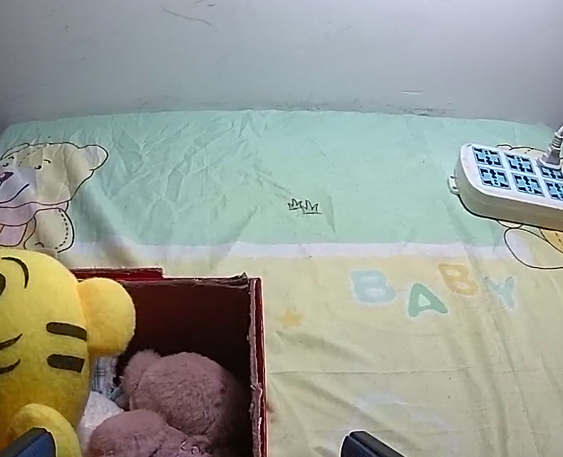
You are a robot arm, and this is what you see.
Guess how far the point at column 130, row 156 is from the lens. Use m.
0.582 metres
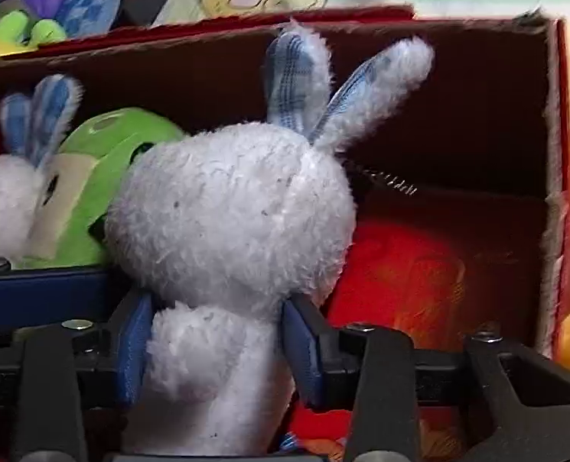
Guess how far the point at column 473, row 389 is from the lens. Use m.
0.082 metres
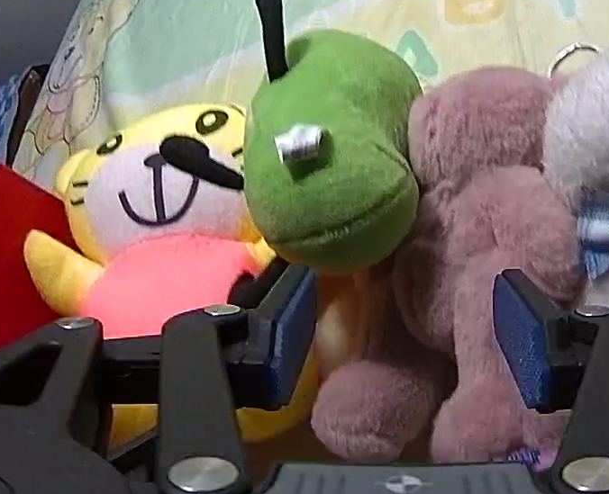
Guess how far the point at column 12, row 387 is from the lens. Use m.
0.082 metres
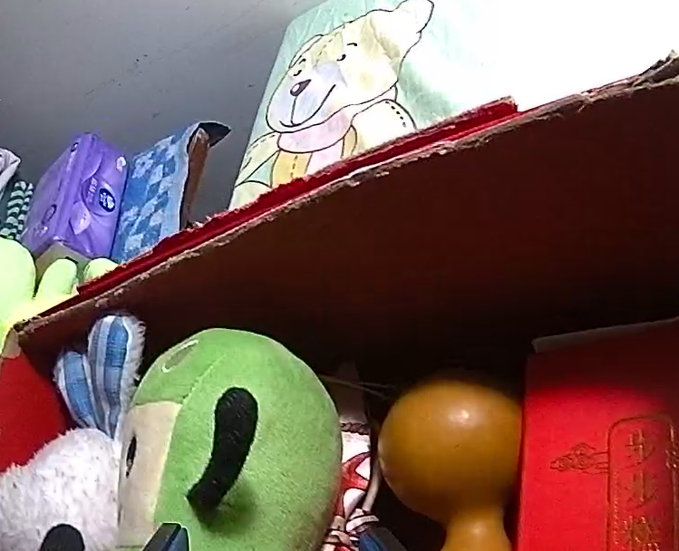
Guess how far the point at column 352, row 472 is from the lens. Use m.
0.232 metres
